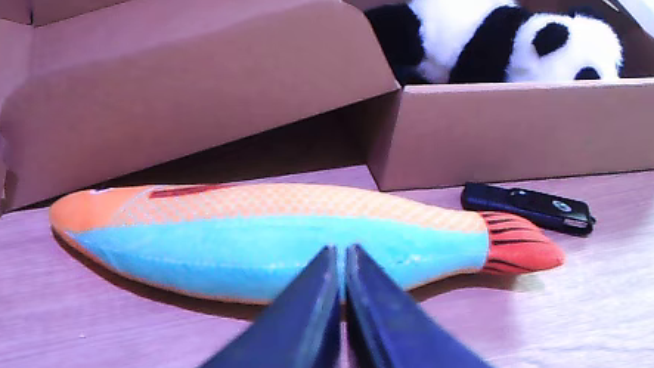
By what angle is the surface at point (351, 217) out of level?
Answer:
21 deg
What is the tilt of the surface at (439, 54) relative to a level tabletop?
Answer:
79 deg
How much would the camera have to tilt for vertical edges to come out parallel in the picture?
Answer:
39 deg
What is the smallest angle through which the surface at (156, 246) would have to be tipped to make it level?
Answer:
50 deg
